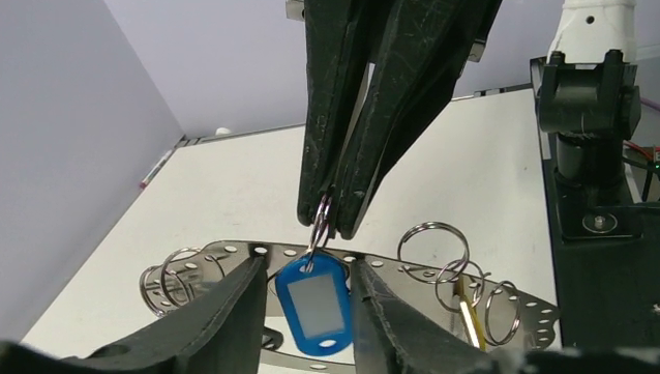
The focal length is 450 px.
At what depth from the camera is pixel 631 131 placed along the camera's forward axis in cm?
42.4

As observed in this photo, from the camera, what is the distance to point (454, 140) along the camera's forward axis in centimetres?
66.2

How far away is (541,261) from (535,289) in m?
0.037

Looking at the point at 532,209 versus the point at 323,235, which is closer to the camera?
the point at 323,235

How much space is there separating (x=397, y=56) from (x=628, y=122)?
1.250 ft

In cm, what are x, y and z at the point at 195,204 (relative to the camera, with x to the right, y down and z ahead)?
(-23.2, 3.1, 76.5)

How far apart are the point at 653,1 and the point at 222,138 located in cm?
77.3

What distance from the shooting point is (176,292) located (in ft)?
0.516

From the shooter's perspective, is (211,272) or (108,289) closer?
(211,272)

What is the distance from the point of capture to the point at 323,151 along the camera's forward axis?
0.135 metres

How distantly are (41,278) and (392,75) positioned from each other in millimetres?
785

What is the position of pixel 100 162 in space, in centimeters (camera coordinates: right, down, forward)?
(-43.4, -4.7, 84.1)

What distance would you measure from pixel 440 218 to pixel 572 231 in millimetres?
144

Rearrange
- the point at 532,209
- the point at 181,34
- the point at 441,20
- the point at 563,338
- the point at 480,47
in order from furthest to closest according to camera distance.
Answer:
1. the point at 181,34
2. the point at 532,209
3. the point at 563,338
4. the point at 480,47
5. the point at 441,20

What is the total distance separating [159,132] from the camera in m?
0.989

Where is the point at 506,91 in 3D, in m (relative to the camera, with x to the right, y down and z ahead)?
(0.288, -0.155, 0.745)

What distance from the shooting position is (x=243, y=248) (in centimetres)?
15.3

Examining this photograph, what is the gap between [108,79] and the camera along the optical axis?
2.861ft

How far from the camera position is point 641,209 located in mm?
450

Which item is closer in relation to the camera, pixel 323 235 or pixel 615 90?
pixel 323 235

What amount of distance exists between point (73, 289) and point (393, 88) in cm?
72.3

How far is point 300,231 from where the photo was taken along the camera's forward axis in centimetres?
61.3

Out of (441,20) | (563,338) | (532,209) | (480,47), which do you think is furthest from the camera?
(532,209)
